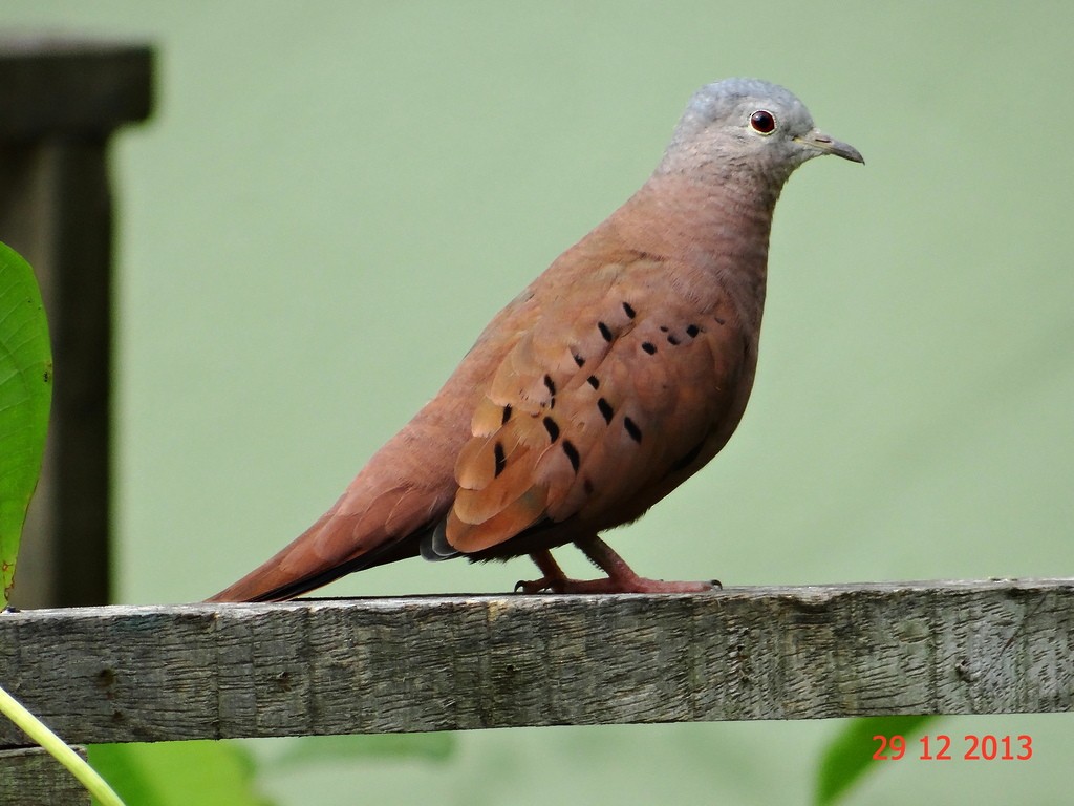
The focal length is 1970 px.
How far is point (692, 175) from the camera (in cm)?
45.4
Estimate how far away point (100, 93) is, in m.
0.61
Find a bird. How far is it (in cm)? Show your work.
Pixel: (584, 374)
Opposite edges: (278, 599), (820, 132)
Apparent size = sqrt((820 - 278)^2 + (599 - 132)^2) = 715 px
True size: about 15.5 cm
Depth = focal length * true size / apparent size = 1970 * 15.5 / 715 = 42.7 cm
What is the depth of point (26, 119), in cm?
61.7
